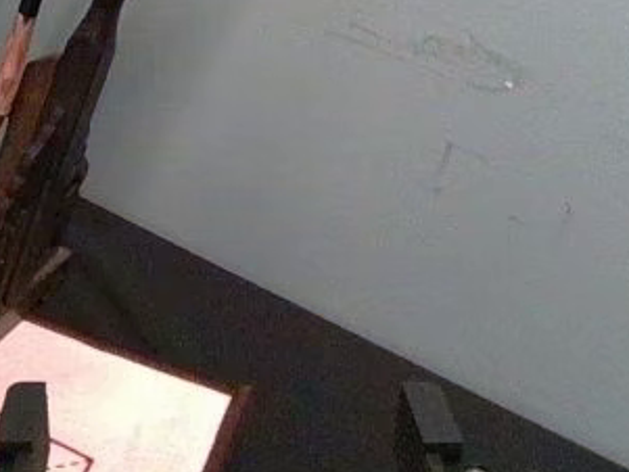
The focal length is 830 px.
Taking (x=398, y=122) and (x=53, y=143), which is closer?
(x=53, y=143)

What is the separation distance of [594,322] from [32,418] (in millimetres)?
325

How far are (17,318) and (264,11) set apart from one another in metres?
0.180

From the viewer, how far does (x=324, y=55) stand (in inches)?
15.21

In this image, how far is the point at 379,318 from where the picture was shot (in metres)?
0.434

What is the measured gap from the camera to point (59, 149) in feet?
0.908

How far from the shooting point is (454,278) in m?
0.420

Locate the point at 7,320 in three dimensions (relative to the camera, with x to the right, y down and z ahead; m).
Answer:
(-0.122, 0.034, 0.318)

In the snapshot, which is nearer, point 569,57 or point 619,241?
point 569,57

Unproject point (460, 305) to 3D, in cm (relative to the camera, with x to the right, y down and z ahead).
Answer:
(7.0, 3.3, 42.5)

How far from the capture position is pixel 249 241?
42.7 cm

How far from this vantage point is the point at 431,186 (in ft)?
1.329

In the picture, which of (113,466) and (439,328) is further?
(439,328)

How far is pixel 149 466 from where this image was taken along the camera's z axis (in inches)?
11.97

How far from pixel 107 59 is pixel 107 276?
141 millimetres

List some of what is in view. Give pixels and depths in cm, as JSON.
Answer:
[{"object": "black counter", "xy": [316, 356], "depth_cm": 40.4}]

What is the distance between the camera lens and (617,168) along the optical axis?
39.0cm

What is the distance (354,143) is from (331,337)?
9.8 centimetres
